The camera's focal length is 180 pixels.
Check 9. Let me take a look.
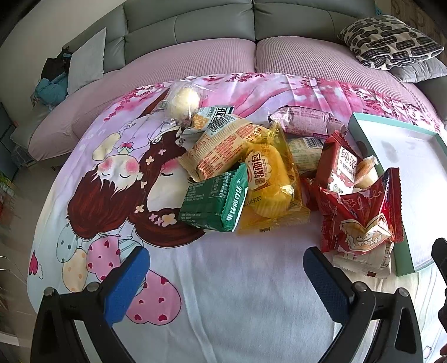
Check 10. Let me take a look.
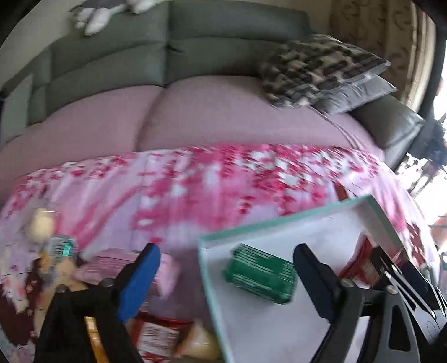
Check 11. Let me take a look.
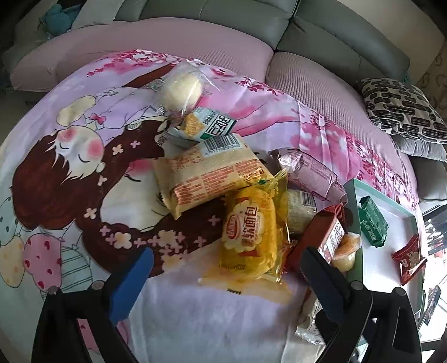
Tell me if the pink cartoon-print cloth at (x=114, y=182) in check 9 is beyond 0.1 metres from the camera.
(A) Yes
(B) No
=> A
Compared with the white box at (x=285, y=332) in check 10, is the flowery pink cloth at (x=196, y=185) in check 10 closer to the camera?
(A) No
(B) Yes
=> A
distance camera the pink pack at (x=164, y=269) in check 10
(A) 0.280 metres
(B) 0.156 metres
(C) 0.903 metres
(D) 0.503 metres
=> B
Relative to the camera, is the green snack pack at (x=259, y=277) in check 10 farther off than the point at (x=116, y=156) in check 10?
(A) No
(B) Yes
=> A
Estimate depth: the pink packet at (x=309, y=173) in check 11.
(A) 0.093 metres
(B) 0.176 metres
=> B
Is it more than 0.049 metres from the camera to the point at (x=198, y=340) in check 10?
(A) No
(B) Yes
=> B
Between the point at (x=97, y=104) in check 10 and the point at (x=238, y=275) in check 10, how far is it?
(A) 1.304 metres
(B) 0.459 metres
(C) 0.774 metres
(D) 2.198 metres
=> C
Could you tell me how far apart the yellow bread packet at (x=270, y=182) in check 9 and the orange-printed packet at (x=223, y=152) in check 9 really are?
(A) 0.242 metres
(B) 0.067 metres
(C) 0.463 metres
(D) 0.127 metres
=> B
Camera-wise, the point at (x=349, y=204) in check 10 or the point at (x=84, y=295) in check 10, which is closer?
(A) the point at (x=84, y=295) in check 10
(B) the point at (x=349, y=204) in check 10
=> A
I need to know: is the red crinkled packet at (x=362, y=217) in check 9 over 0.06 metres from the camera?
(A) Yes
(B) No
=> A
